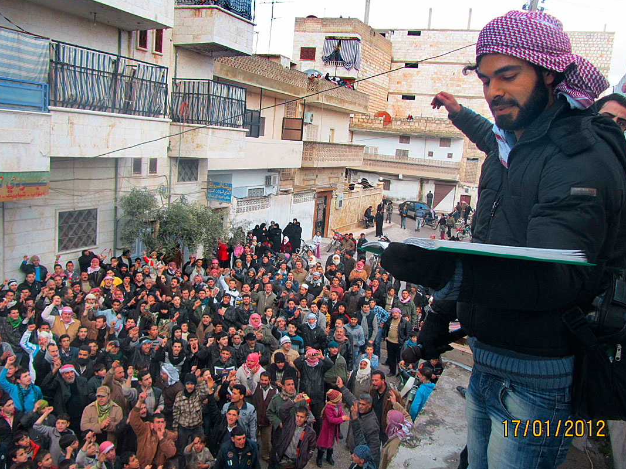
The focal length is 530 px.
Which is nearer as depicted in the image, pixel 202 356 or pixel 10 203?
pixel 202 356

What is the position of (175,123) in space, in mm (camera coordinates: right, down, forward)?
(-3781, -3059, 14422)

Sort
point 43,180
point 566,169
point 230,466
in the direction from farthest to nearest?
point 43,180
point 230,466
point 566,169

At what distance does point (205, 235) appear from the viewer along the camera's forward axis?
13580mm

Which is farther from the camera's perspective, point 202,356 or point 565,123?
point 202,356

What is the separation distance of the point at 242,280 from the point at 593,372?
35.7ft

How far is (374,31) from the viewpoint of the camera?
3960 cm

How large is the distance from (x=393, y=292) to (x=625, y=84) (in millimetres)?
6532

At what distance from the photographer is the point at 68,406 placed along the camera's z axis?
6.32 m

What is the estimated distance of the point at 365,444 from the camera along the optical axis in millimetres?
6070

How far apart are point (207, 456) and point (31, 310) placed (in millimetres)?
4047

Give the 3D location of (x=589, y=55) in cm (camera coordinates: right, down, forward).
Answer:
(2170, -1404, 4211)

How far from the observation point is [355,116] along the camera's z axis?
138ft

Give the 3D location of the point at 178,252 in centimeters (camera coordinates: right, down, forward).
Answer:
(-366, 50, 1417)

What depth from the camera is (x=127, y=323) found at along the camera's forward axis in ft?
25.8

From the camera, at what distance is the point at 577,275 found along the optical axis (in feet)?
5.39

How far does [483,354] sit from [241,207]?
55.3 feet

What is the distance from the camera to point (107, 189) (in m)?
13.4

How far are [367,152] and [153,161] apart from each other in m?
28.6

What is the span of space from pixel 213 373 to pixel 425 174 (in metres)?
34.1

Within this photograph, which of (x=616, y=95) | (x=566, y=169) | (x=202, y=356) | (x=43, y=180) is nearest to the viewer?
(x=566, y=169)

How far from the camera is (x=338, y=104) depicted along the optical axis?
2661cm

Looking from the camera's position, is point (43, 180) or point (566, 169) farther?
point (43, 180)
